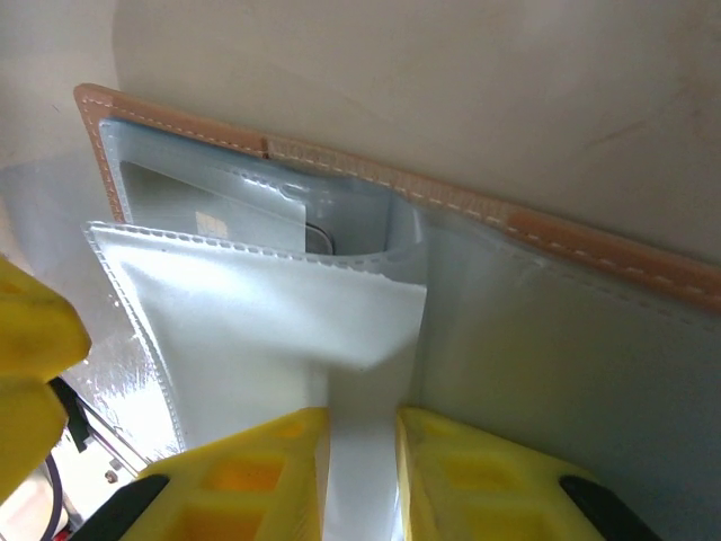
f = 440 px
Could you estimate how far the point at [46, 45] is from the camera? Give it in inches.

Roughly 4.4 inches from the viewpoint.

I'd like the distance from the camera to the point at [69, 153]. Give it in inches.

I'd say 5.1 inches.

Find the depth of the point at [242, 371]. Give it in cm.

About 10.2 centimeters.

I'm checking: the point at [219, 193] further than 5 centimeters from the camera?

yep

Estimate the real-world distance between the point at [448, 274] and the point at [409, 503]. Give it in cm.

I'd say 4.0 centimeters.

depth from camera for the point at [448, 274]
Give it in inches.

Its depth is about 2.7 inches.

